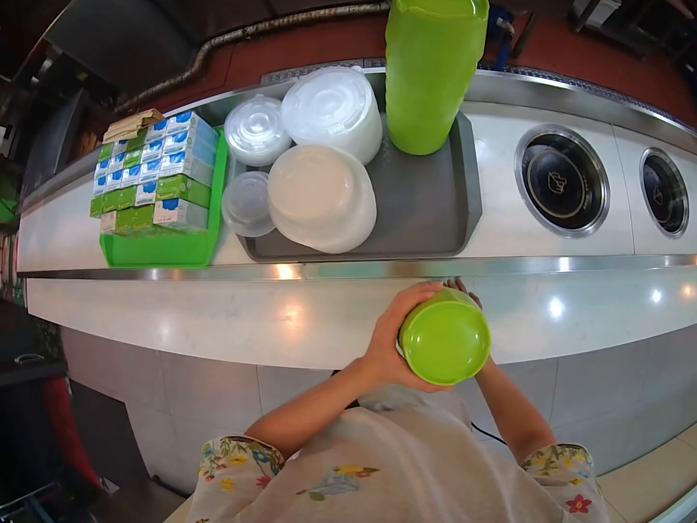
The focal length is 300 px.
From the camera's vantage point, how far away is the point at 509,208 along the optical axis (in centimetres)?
46.4

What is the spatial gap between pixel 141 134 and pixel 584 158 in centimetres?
93.7

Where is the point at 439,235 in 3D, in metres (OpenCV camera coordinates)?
(0.149, -0.042, 0.471)

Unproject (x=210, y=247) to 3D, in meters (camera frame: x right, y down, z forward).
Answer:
(-0.263, -0.027, 0.521)

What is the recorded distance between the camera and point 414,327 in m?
0.294

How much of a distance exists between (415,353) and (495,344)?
362 millimetres

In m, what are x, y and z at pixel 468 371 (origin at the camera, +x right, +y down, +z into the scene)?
(0.124, 0.115, 0.278)

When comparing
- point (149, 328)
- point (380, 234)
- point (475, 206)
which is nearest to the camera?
point (475, 206)

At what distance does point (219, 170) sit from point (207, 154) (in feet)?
0.148

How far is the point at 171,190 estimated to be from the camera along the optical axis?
44.2 cm

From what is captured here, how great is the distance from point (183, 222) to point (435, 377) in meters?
0.456

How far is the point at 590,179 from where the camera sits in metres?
0.468

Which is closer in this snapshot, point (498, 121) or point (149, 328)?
point (498, 121)

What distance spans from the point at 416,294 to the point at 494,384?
26.2 centimetres

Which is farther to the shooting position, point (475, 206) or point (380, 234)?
point (380, 234)

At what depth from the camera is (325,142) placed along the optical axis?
390 millimetres

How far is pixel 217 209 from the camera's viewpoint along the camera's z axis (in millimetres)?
509

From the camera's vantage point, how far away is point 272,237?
524 mm

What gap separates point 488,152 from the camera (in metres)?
0.472

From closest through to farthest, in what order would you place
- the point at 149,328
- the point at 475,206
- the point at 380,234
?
1. the point at 475,206
2. the point at 380,234
3. the point at 149,328

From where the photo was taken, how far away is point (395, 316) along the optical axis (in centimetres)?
32.3

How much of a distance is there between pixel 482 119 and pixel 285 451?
0.648 meters
